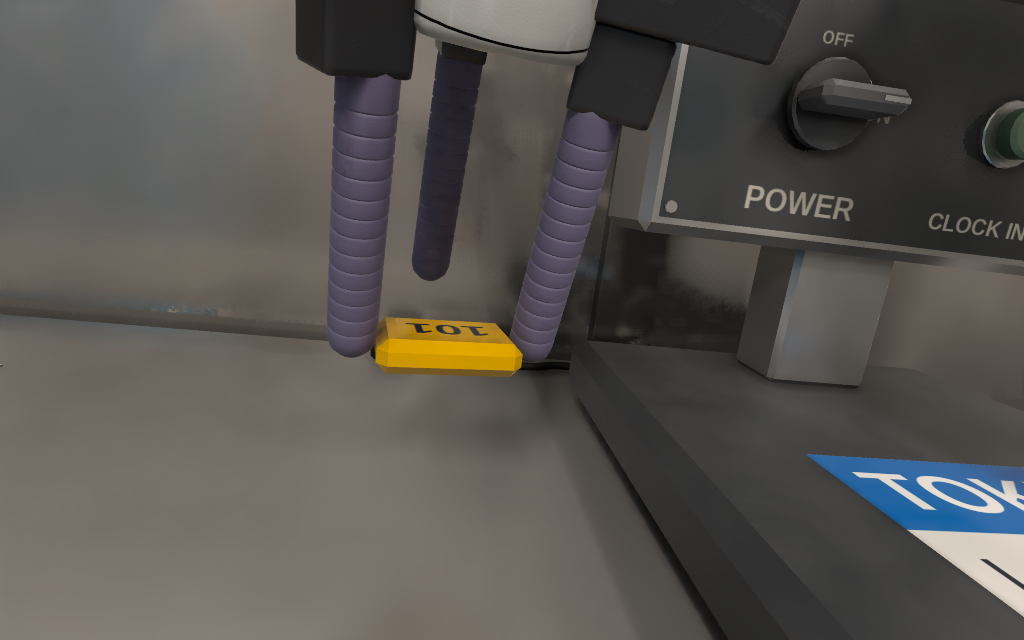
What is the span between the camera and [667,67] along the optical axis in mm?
143

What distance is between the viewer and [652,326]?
469mm

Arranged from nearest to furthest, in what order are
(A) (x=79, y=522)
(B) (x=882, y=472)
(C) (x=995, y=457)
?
(A) (x=79, y=522) → (B) (x=882, y=472) → (C) (x=995, y=457)

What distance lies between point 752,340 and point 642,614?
0.201m

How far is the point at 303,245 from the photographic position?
16.57 inches

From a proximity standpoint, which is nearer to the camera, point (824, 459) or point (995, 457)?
point (824, 459)

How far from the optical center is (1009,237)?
27.8 centimetres

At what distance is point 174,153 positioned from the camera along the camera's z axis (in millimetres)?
395

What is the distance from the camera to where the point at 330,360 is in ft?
1.229

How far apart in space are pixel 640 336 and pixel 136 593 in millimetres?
390

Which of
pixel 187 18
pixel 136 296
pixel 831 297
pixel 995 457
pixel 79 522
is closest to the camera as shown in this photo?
pixel 79 522

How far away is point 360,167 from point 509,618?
0.141 metres

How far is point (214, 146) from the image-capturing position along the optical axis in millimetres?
397

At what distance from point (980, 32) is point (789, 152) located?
0.340 feet

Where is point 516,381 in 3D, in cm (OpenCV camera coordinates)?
(0.3, 4.3, 37.8)

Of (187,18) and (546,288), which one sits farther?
(187,18)

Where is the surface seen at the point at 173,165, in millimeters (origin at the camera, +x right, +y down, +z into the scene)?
(-251, -115, 397)

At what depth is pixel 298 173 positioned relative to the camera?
40.8cm

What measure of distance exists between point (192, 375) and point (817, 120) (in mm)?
361

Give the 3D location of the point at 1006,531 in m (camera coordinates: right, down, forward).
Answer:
(0.159, 0.068, 0.172)

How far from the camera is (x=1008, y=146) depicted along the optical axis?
0.833ft

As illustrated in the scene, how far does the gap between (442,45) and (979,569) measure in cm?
22.9

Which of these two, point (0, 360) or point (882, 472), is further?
point (0, 360)
